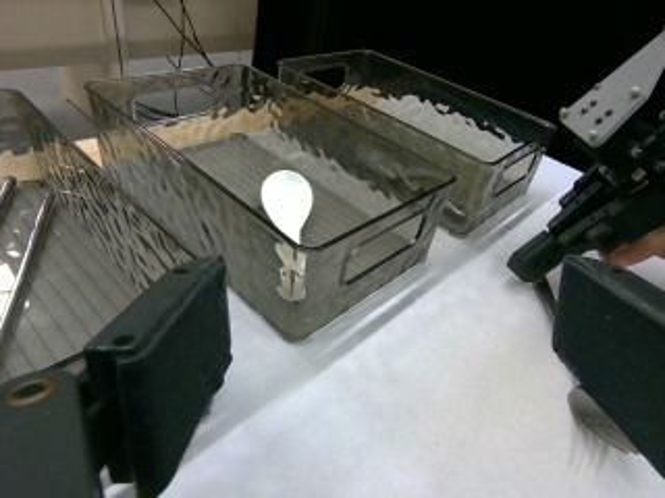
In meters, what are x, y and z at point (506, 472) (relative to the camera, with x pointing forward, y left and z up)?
(0.232, -0.092, -0.118)

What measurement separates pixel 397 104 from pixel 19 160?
40.0 cm

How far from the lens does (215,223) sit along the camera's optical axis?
288 millimetres

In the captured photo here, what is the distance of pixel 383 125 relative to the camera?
40.6 centimetres

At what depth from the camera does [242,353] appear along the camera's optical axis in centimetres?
26.9

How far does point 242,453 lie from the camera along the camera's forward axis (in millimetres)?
223

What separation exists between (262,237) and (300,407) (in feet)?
0.31

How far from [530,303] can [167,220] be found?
0.929ft

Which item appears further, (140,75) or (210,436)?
(140,75)

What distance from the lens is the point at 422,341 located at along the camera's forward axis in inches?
11.65

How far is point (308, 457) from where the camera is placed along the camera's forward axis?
0.23 meters

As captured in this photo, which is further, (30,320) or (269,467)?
(30,320)

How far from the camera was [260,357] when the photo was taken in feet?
0.88

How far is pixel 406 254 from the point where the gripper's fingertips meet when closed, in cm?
21.9

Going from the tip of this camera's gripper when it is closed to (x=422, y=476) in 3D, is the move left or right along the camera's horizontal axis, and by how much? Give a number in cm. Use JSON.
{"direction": "right", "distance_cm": 2.9}

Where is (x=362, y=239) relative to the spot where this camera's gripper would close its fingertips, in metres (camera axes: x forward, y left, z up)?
(0.152, -0.001, 0.012)

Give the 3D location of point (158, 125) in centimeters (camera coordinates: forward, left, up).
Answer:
(42.4, 16.0, 11.5)

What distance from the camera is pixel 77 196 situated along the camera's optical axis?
0.31 metres

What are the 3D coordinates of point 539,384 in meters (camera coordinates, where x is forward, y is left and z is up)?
(0.280, -0.132, -0.087)

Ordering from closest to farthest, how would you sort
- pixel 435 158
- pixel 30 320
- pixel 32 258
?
pixel 30 320 → pixel 32 258 → pixel 435 158

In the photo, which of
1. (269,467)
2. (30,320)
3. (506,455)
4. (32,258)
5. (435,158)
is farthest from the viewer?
(435,158)

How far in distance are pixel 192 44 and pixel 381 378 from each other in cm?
172.4

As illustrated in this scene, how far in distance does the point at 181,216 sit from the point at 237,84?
0.637 ft

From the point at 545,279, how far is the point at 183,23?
1676mm

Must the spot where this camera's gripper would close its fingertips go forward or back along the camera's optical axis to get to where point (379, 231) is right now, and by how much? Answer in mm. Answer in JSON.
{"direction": "forward", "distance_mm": 164}

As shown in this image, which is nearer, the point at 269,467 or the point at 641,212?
the point at 269,467

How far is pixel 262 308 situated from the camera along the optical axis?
0.29m
